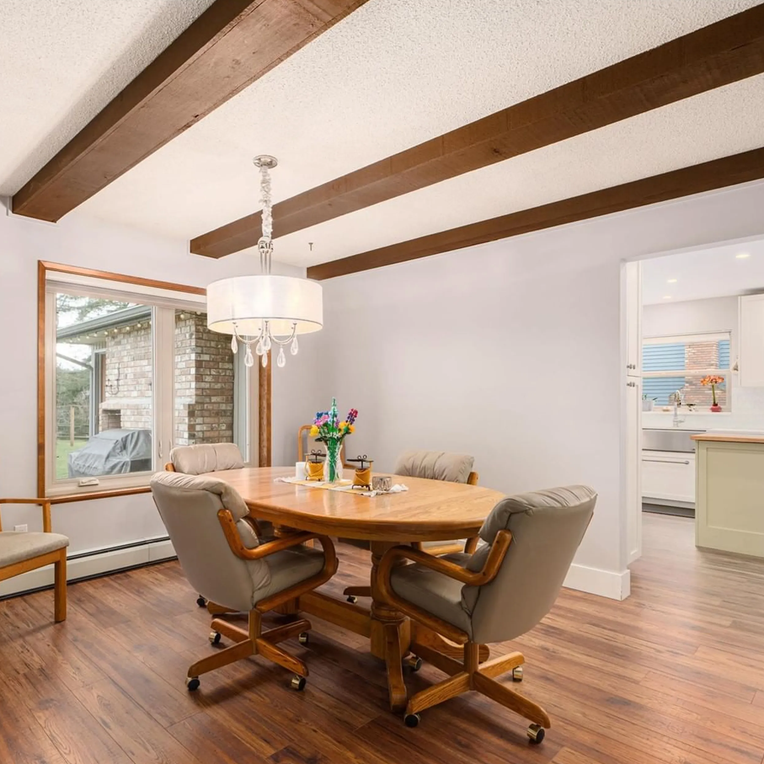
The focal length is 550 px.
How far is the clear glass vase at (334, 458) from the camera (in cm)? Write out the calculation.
Edge pixels: (333, 439), (333, 482)
Real span ~ 24.9 cm
Span in pixels = 482 - 439 = 43 px
Distance = focal length * real span / span in pixels = 550 * 24.9 / 43 = 318.5 cm
